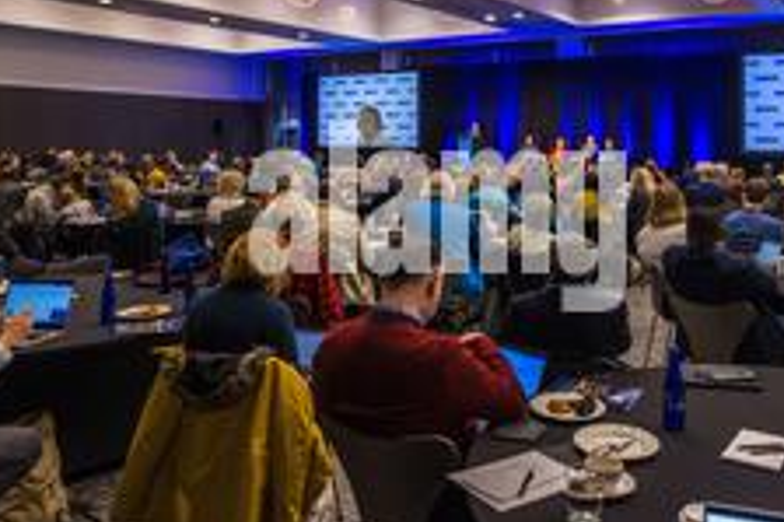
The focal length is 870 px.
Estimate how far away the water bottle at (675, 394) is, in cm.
253.3
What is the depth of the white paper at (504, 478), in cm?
215.0
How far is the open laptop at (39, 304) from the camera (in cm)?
408.2
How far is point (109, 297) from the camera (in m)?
4.121
